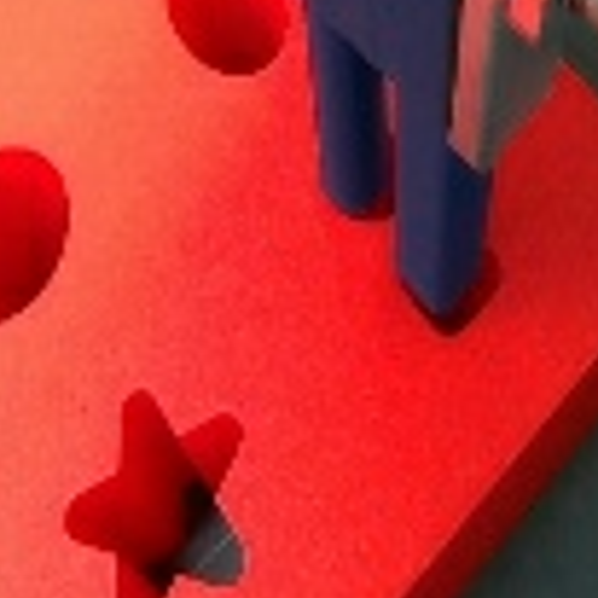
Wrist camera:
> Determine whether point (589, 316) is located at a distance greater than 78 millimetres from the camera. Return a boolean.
True
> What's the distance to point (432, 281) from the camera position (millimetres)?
Roughly 174 millimetres.
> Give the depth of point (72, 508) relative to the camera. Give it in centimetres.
Roughly 19.0 centimetres.
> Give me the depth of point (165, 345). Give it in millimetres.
Roughly 197 millimetres.
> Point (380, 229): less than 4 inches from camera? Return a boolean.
False
